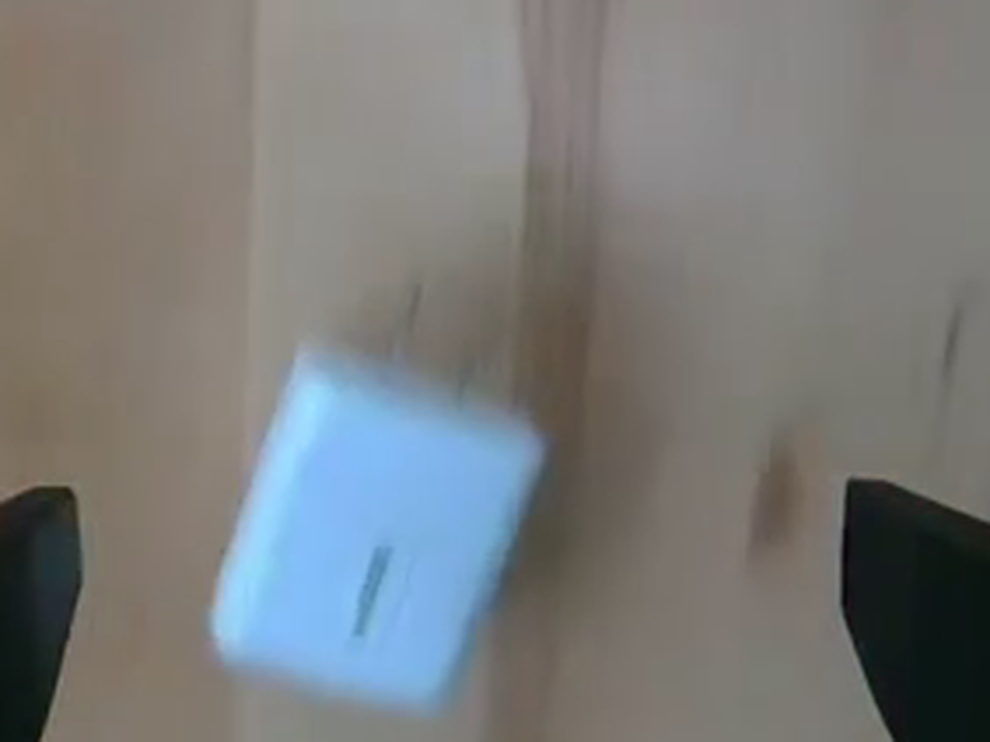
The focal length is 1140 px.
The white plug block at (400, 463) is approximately 0.04 metres in width.
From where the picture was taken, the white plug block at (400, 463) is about 0.16 metres away.
